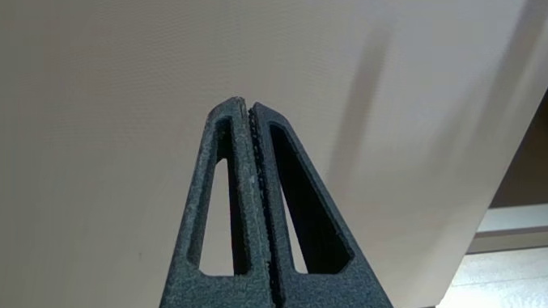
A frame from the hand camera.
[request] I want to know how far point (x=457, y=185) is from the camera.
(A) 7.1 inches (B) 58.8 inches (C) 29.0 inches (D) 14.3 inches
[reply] C
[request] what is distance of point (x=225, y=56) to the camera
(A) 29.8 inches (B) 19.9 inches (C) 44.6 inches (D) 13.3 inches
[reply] B
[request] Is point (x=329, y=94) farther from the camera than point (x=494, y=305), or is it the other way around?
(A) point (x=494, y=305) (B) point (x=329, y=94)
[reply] A
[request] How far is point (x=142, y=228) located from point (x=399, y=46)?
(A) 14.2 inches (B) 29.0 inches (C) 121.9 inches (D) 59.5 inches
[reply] A
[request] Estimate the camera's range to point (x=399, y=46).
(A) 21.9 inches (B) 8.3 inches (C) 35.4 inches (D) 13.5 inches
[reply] A
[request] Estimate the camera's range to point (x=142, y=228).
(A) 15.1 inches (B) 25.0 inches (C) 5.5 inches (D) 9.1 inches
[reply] B
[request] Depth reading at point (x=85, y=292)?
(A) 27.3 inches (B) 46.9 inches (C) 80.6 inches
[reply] A
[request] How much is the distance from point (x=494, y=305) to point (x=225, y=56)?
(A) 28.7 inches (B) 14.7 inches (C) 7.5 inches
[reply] A
